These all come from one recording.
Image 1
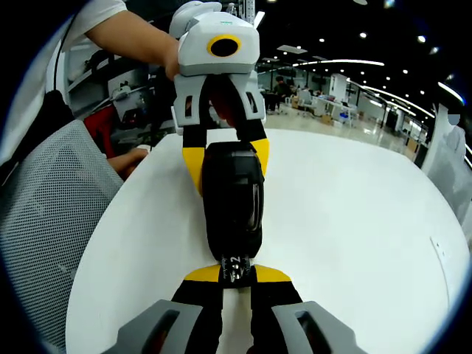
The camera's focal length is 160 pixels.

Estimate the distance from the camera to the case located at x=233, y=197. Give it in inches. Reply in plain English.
Looks like 4 in.
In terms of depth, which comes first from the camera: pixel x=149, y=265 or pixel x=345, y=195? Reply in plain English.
Pixel x=149, y=265, I think.
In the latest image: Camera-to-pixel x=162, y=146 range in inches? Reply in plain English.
Estimated at 15 in.
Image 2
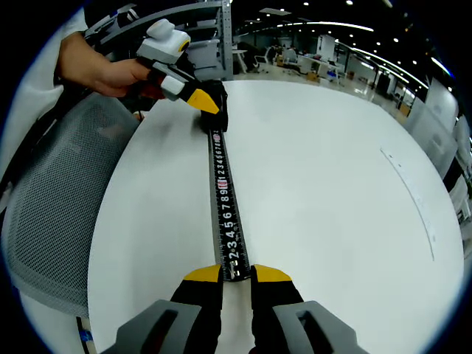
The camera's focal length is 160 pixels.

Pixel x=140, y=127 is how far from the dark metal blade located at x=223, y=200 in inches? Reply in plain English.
About 13 in.
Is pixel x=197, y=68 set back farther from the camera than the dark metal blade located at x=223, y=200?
yep
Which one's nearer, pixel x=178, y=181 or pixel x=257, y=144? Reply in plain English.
I'd say pixel x=178, y=181.
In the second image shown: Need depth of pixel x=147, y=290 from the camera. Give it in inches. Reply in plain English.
Estimated at 4 in.
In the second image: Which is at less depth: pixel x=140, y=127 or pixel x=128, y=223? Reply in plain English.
The nearer one is pixel x=128, y=223.
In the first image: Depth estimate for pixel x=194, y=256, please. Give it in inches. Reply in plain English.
Maybe 6 in.
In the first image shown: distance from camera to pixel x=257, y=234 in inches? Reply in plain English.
5 in from the camera.
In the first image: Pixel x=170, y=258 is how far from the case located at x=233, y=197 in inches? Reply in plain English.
Looks like 4 in.
